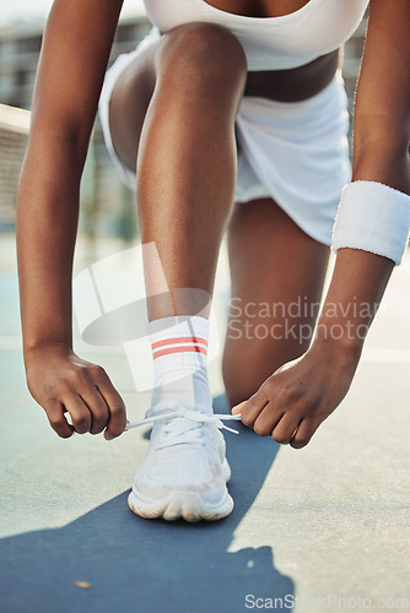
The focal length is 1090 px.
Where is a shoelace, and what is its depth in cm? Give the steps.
Location: (182, 422)
Edges: (128, 423), (238, 419)
Apparent size = sqrt((238 - 128)**2 + (423 - 419)**2) = 110 px
True size ~ 11.3 cm
Depth = focal length * true size / apparent size = 1090 * 11.3 / 110 = 112.0 cm
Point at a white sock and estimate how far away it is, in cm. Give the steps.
Location: (181, 362)
Edges: (174, 318), (188, 407)
Apparent size = sqrt((188 - 174)**2 + (407 - 318)**2) = 90 px
True size ~ 9.5 cm
Depth = focal length * true size / apparent size = 1090 * 9.5 / 90 = 115.1 cm
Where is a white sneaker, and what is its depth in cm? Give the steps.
Location: (183, 466)
Edges: (178, 517), (185, 408)
Apparent size = sqrt((185 - 178)**2 + (517 - 408)**2) = 109 px
True size ~ 10.9 cm
Depth = focal length * true size / apparent size = 1090 * 10.9 / 109 = 109.0 cm
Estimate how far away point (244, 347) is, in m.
1.681
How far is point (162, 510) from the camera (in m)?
1.053
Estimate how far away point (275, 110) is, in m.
1.600
